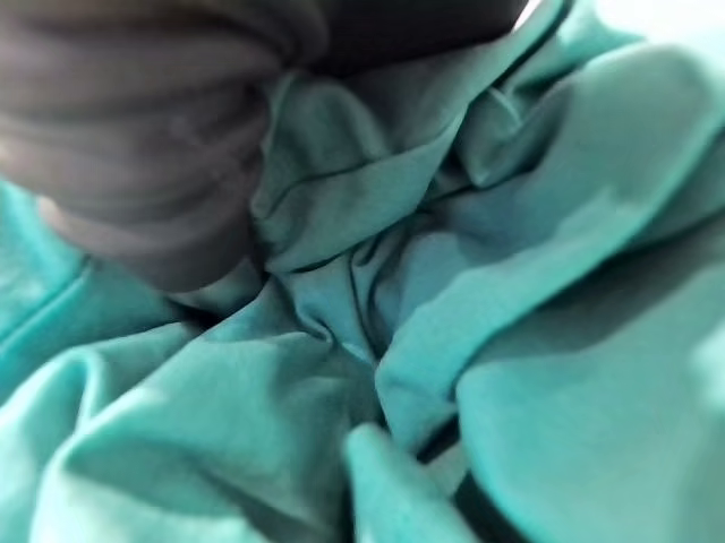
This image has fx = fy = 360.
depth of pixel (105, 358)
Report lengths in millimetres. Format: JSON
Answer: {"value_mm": 69}
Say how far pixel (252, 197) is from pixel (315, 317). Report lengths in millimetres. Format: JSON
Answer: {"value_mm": 30}
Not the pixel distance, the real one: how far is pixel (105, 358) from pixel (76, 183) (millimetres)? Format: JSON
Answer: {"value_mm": 33}
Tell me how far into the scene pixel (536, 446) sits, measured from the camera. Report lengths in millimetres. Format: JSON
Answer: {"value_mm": 45}
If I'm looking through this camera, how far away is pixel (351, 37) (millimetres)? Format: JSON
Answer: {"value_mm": 62}
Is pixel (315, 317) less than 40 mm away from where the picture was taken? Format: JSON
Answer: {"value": false}
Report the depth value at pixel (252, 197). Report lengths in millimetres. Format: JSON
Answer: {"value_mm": 74}
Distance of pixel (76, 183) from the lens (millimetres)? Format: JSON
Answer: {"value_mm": 59}
